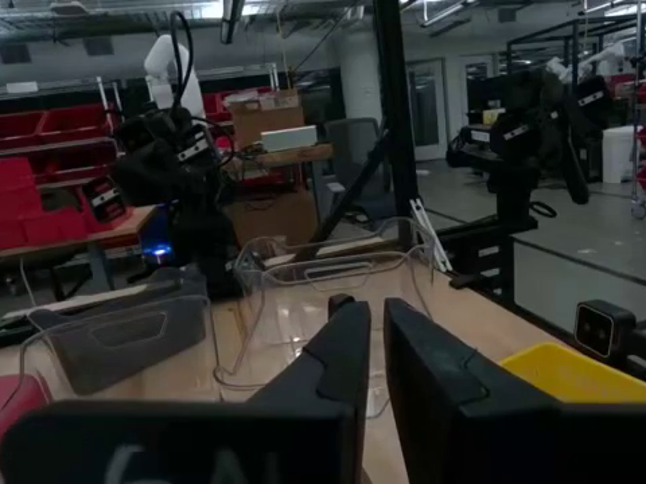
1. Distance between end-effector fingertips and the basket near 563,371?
310 millimetres, roughly.
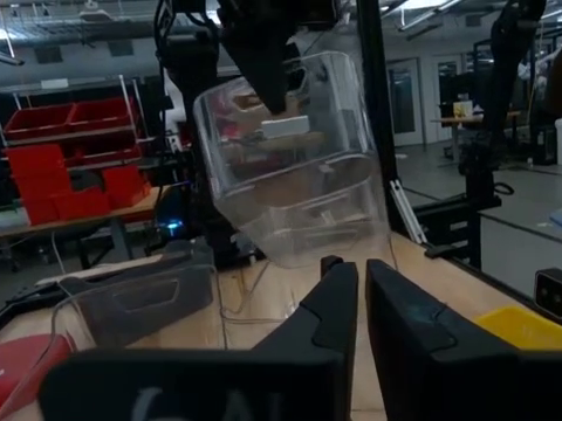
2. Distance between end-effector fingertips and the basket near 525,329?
311 millimetres, roughly.
